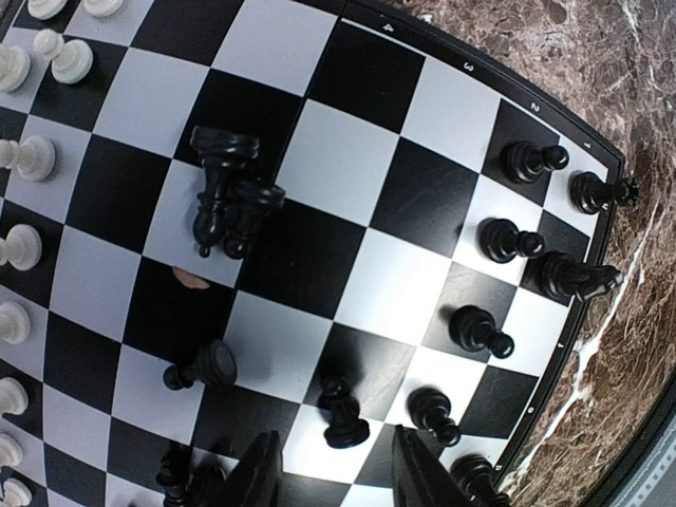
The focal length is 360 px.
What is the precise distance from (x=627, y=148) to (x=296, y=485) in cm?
22.9

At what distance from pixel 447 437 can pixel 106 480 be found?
0.136 meters

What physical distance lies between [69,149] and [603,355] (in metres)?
0.263

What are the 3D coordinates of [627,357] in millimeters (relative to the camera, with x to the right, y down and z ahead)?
(180, 62, 161)

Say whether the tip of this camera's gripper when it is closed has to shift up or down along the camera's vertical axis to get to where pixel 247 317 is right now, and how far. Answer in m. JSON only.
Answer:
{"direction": "up", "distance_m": 0.035}

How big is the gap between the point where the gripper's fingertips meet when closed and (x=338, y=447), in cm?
1.6

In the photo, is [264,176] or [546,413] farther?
[546,413]

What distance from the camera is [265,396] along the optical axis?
0.376 feet

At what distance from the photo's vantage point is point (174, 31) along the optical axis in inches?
3.80

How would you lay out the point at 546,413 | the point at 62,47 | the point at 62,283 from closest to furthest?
the point at 62,47 < the point at 62,283 < the point at 546,413

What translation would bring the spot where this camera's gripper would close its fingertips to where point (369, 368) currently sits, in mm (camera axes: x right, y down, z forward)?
(11, -16, 26)

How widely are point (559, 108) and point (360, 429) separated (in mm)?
142

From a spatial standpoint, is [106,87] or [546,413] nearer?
[106,87]

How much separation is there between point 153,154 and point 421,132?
8.6cm

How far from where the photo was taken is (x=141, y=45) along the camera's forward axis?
0.313 feet

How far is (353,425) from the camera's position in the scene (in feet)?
0.354

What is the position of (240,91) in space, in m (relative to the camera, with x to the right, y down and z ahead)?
(-0.027, -0.051, 0.102)

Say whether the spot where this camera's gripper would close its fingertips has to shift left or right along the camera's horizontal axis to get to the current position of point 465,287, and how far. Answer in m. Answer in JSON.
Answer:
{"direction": "right", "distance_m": 0.045}

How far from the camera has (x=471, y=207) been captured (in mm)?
117

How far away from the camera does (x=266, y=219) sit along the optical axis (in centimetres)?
10.8

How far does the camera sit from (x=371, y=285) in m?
0.115

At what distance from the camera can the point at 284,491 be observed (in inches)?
4.75

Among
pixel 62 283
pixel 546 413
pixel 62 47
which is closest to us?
pixel 62 47

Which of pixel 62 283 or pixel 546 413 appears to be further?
pixel 546 413

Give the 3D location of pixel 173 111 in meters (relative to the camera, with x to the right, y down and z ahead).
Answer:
(-0.048, -0.045, 0.100)

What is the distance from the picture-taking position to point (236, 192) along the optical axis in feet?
0.308

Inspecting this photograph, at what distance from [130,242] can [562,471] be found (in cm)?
25.7
